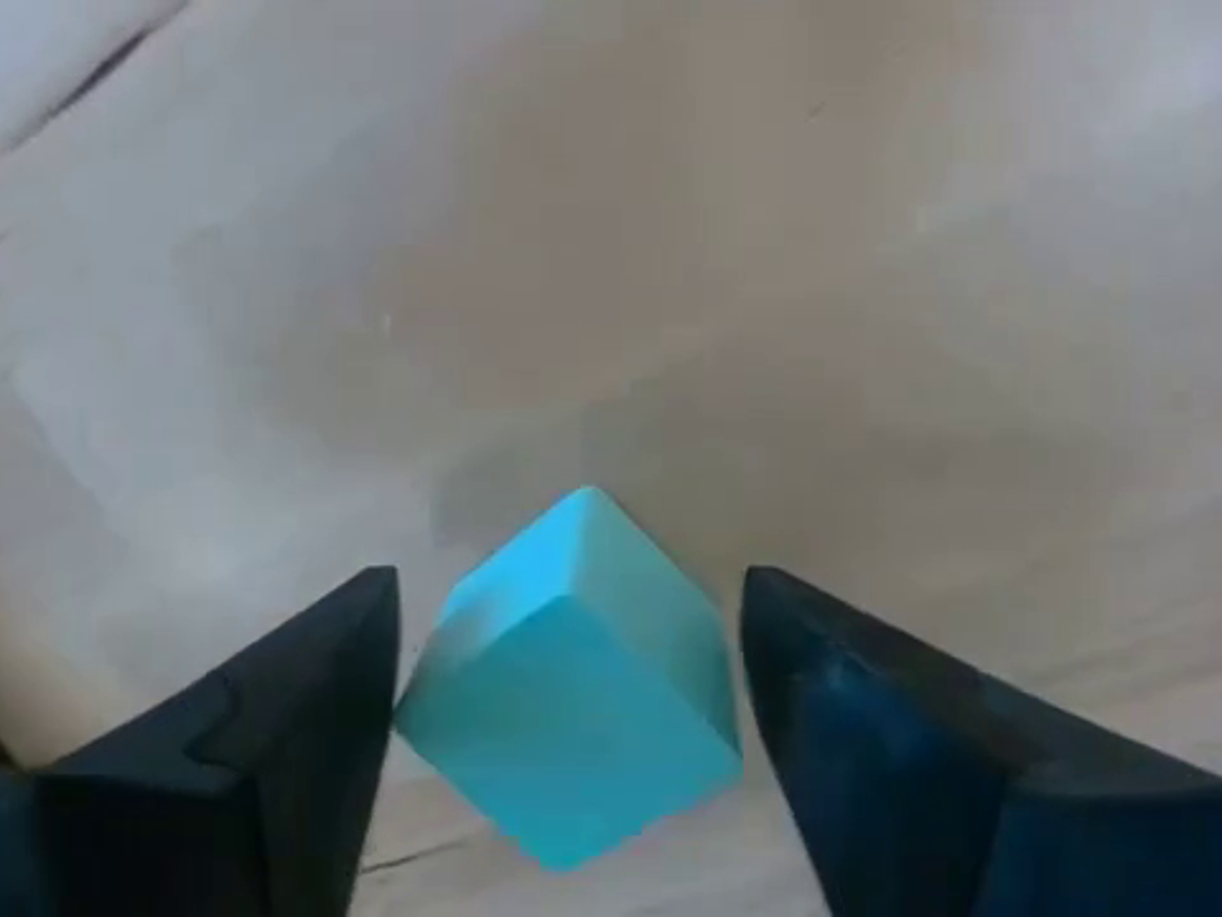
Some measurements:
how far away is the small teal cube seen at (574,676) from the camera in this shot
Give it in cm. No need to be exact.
9 centimetres.
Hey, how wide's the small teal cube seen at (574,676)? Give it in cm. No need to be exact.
4 centimetres.
